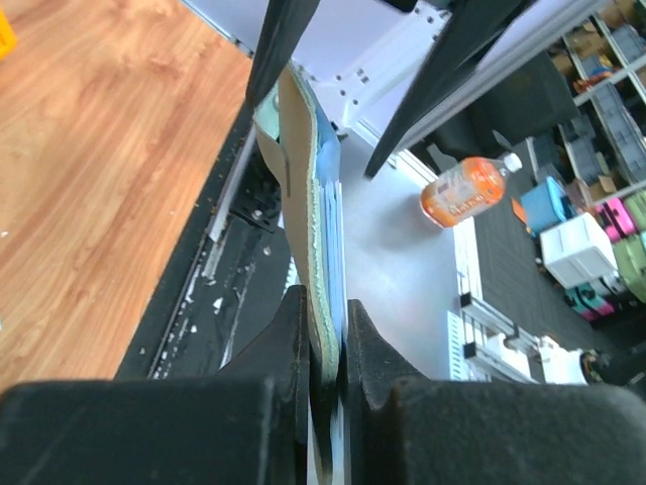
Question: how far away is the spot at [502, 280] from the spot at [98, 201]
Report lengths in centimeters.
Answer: roughly 308.7 centimeters

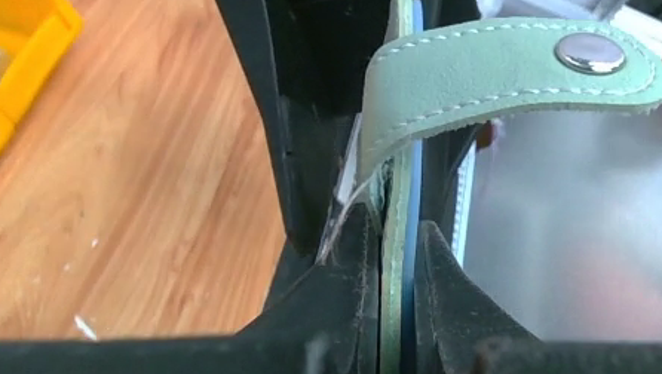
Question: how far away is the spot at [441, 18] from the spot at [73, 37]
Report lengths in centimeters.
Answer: roughly 45.5 centimeters

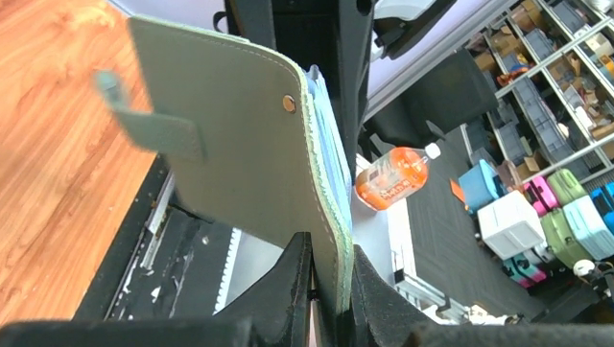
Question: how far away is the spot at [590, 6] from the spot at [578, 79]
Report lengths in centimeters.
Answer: roughly 106.3 centimeters

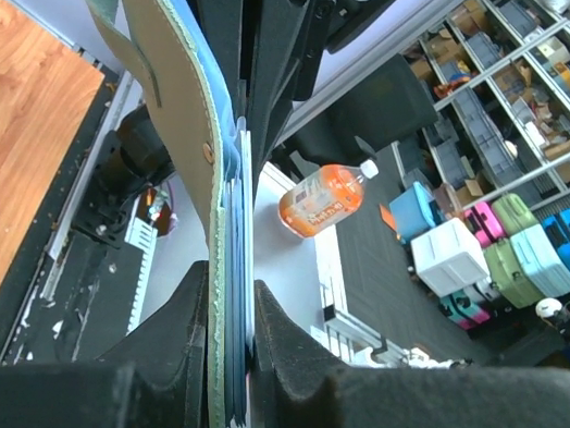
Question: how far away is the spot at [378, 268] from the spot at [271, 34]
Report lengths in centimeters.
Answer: roughly 349.6 centimeters

